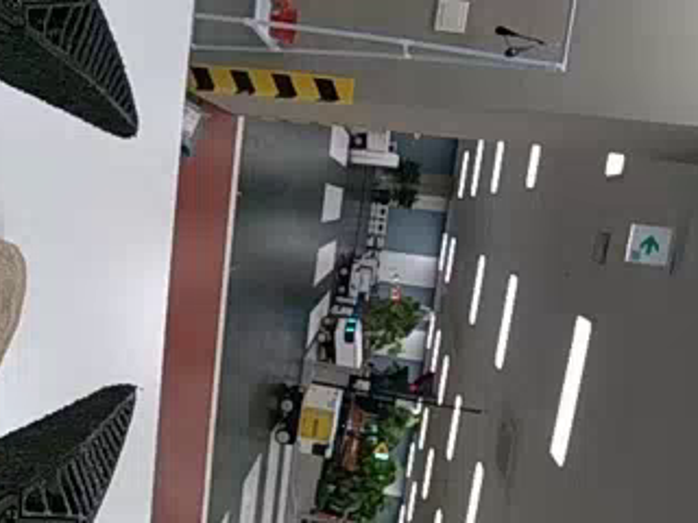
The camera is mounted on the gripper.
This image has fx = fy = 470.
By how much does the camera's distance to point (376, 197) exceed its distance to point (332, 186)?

6.20 m

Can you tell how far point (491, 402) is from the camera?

6.59 m

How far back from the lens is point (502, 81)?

1.92 m

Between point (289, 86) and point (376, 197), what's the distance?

11.60 m

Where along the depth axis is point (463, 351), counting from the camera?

8.98 m

